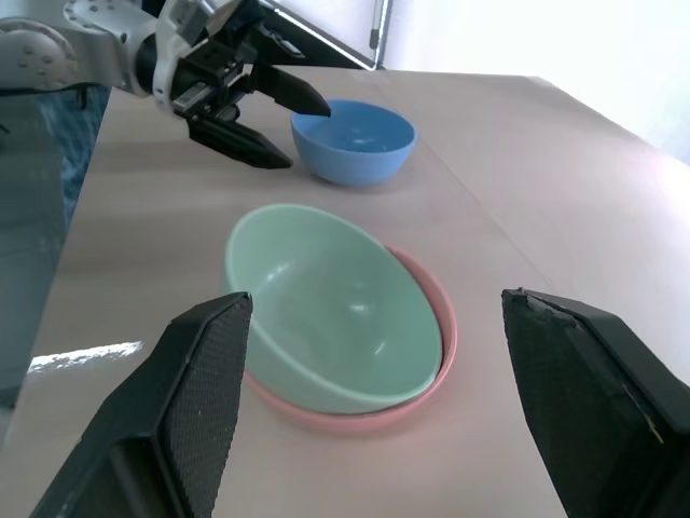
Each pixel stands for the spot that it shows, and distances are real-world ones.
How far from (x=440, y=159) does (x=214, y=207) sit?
0.941ft

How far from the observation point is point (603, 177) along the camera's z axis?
1.827 feet

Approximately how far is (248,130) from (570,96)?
752 millimetres

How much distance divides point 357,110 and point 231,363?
1.415ft

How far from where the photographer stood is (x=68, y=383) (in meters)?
0.241

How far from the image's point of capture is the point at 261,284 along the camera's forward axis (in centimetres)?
26.3

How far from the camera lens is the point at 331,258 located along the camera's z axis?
11.24 inches

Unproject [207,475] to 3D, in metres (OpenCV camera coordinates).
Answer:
(-0.022, 0.036, 0.070)

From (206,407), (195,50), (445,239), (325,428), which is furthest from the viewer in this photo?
(445,239)

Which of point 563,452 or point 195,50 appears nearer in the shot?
point 563,452

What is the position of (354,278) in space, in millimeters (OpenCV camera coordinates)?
(10, 13, 287)

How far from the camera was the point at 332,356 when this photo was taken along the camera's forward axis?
0.895 feet

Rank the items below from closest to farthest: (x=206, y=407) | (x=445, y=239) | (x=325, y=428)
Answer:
1. (x=206, y=407)
2. (x=325, y=428)
3. (x=445, y=239)

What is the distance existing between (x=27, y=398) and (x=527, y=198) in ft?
1.588

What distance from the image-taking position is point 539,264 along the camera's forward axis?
390 mm

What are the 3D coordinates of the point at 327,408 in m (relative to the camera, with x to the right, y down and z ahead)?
(-0.006, 0.070, 0.198)

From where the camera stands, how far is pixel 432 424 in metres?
0.249

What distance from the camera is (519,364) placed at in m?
0.093

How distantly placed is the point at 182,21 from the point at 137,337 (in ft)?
0.712

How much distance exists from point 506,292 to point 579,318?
0.026m

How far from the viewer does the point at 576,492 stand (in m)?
0.071

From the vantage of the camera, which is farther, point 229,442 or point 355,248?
point 355,248

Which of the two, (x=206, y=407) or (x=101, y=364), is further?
(x=101, y=364)
